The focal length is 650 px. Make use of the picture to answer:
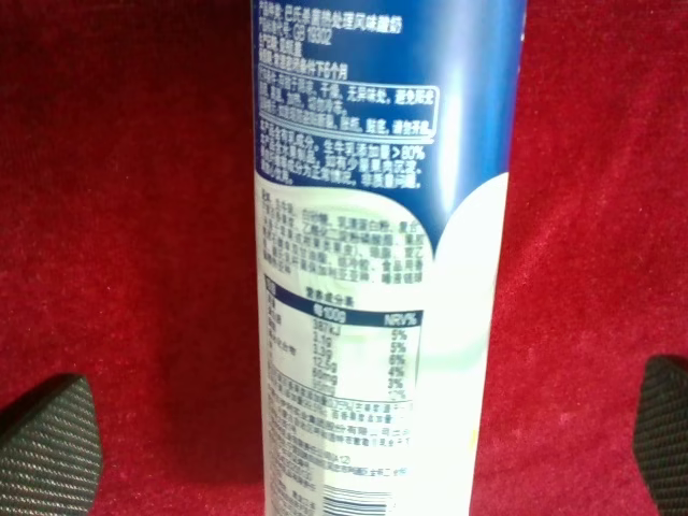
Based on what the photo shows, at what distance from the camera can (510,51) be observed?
108 millimetres

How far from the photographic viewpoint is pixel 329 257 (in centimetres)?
11.4

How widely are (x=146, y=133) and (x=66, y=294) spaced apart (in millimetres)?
38

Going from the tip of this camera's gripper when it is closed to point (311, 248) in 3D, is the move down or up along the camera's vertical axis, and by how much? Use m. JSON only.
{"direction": "up", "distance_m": 0.030}

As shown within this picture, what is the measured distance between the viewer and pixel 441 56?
10.0cm

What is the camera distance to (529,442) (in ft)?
0.73

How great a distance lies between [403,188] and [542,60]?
7.7 centimetres

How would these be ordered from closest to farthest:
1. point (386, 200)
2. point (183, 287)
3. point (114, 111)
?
1. point (386, 200)
2. point (114, 111)
3. point (183, 287)

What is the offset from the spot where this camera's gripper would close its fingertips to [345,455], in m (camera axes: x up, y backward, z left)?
(-0.011, -0.011, 0.004)

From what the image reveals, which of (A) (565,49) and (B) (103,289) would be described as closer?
(B) (103,289)

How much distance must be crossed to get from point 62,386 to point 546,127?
0.13 metres

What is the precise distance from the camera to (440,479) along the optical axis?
139 millimetres

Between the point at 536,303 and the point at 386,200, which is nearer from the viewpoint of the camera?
the point at 386,200

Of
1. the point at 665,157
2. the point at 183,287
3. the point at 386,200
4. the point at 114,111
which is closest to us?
the point at 386,200

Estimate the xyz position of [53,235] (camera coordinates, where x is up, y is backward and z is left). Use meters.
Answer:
(0.005, -0.134, 0.059)

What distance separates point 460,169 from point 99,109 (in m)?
0.07

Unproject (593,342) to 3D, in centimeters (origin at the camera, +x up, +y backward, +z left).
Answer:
(-2.7, -21.5, -8.0)

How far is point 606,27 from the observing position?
0.543 feet

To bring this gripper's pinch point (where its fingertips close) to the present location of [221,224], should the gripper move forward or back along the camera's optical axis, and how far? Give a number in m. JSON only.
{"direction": "forward", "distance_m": 0.027}

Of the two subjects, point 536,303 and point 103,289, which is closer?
point 103,289

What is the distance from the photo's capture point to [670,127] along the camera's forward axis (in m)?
0.19

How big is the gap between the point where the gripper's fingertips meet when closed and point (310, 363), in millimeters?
14

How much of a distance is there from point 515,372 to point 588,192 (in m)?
0.06

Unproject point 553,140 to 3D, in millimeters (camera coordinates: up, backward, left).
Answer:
(31, -174, -54)

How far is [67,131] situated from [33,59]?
0.55 inches

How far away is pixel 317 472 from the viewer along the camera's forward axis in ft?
0.44

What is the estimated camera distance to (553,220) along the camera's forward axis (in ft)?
0.61
